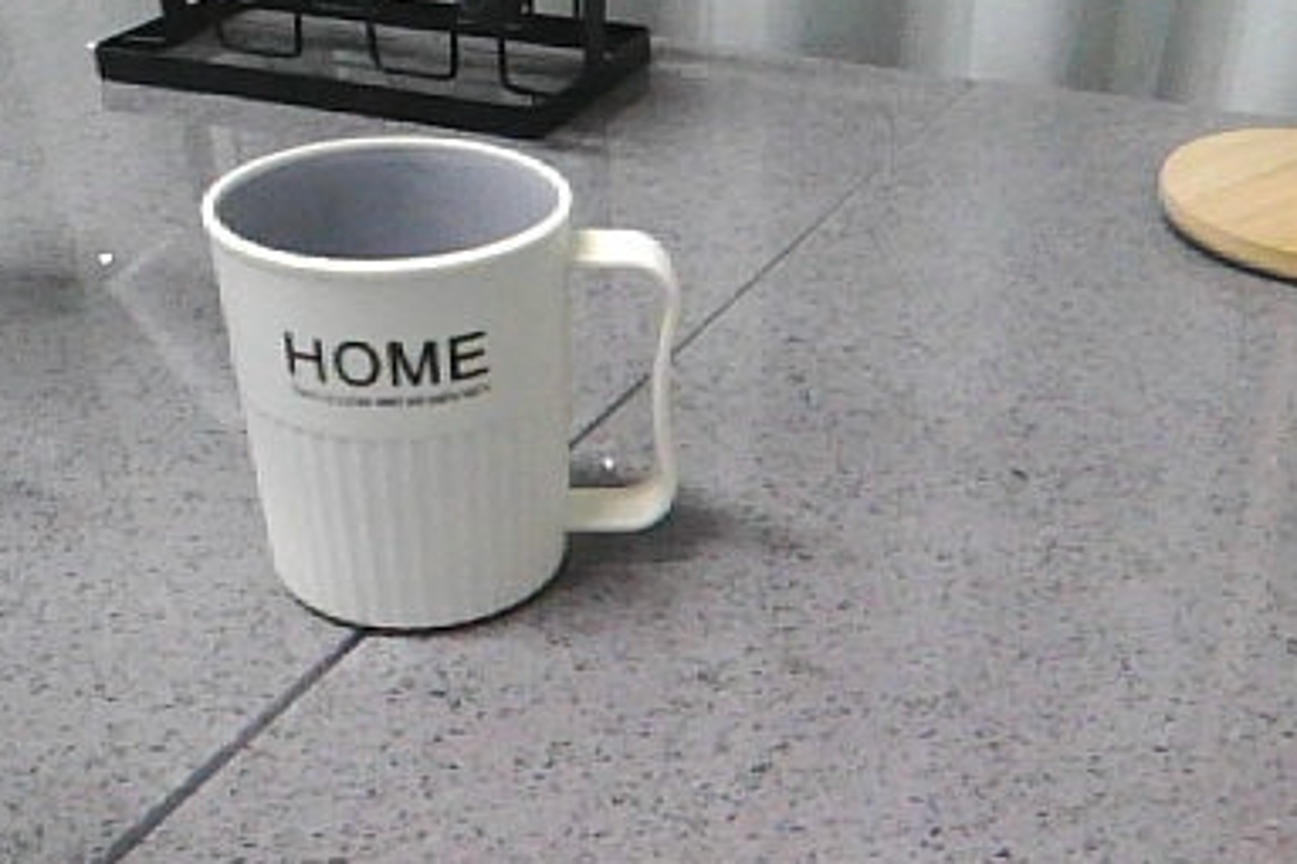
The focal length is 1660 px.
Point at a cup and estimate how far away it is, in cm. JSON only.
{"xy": [391, 272], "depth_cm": 34.8}
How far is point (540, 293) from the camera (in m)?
0.371
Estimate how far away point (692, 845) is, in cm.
34.7
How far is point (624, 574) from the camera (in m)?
0.431
